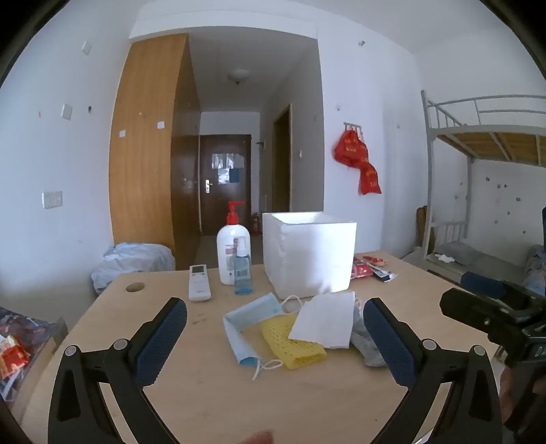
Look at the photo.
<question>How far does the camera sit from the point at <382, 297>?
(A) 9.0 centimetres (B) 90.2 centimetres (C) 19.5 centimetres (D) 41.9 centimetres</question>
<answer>(D) 41.9 centimetres</answer>
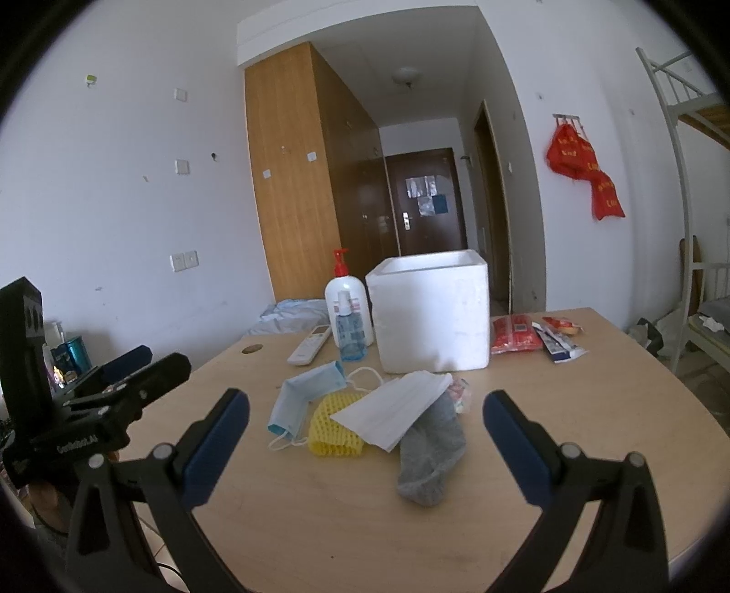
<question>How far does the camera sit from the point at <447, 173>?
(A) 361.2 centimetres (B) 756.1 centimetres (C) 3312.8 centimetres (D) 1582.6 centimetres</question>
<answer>(A) 361.2 centimetres</answer>
